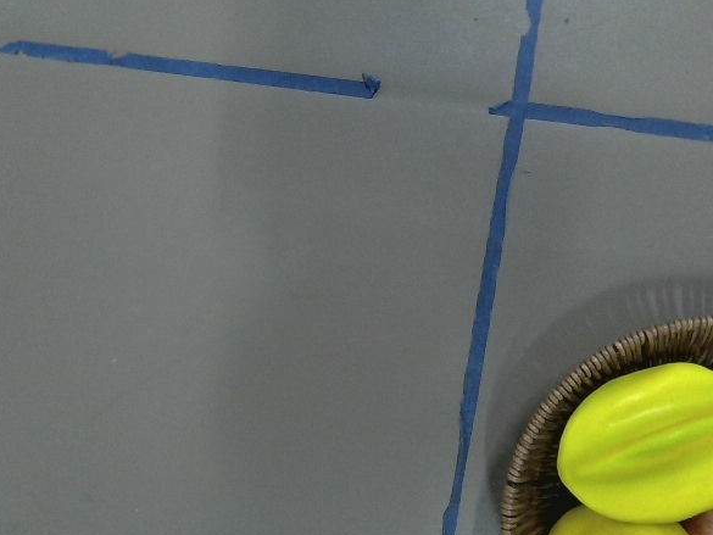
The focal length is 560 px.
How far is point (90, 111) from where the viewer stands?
376 mm

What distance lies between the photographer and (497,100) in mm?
347

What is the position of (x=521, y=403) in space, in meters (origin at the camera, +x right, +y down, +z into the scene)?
(0.101, 0.084, 0.346)

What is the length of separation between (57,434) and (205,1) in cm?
30.4

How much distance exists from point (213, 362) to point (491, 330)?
179mm

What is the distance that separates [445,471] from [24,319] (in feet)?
0.97

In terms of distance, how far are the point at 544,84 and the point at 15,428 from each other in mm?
414

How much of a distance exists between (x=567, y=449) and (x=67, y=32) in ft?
1.32

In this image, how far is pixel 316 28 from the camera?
35.9cm

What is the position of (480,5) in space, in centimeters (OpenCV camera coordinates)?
(7.7, -16.3, 34.8)

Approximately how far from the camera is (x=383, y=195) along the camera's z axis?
0.35 meters

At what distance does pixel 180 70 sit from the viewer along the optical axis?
369 mm

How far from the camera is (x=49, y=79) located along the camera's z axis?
14.94 inches

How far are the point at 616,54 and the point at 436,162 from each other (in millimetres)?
125

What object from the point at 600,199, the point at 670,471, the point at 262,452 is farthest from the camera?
the point at 262,452

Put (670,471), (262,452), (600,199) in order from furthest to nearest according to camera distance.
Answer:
(262,452), (600,199), (670,471)

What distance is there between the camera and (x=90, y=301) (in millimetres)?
378

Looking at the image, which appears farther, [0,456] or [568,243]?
[0,456]

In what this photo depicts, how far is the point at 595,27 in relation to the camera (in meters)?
0.34

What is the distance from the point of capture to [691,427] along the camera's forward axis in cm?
26.7

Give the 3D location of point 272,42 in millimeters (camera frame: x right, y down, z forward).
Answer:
(-54, -145, 363)

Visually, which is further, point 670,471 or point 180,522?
point 180,522

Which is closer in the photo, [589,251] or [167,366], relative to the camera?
[589,251]
